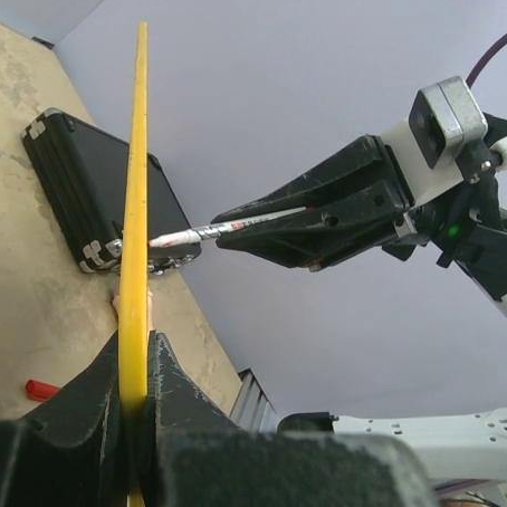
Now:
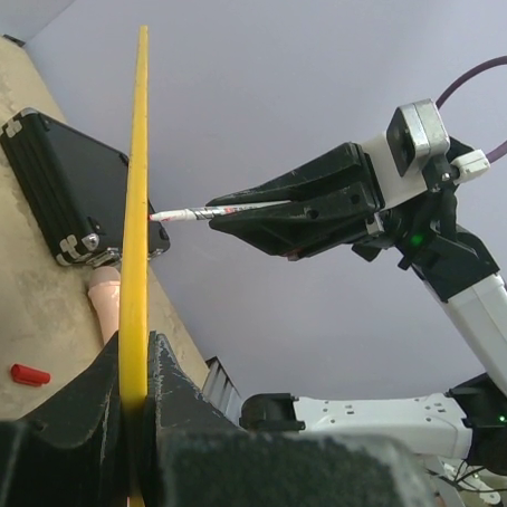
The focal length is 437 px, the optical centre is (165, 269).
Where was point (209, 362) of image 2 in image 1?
[242, 374]
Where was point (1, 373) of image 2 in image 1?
[14, 389]
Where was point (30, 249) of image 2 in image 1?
[52, 255]
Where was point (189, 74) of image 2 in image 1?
[221, 71]
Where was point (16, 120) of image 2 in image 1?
[39, 120]
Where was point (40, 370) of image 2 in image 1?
[57, 385]
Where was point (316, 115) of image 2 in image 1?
[359, 111]
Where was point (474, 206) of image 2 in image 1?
out of view
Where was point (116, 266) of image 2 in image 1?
hidden
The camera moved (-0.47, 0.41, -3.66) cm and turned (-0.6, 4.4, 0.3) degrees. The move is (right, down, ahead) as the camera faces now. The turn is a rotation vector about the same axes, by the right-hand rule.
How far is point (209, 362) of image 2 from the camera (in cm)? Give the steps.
Same point in image 1: (242, 374)
Lens distortion: small
Corrected for the turn = (242, 374) rotated by (0.6, -4.4, -0.3) degrees = (208, 368)
Shift in y = 368 - 362 = 6 px, too small to triangulate
Estimated depth: about 86.8 cm
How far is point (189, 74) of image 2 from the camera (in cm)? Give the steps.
Same point in image 1: (221, 71)
Lens distortion: small
Corrected for the turn = (221, 71) rotated by (0.6, -4.4, -0.3) degrees = (186, 67)
Shift in y = 67 - 74 = -7 px, too small to triangulate
Estimated depth: about 79.0 cm
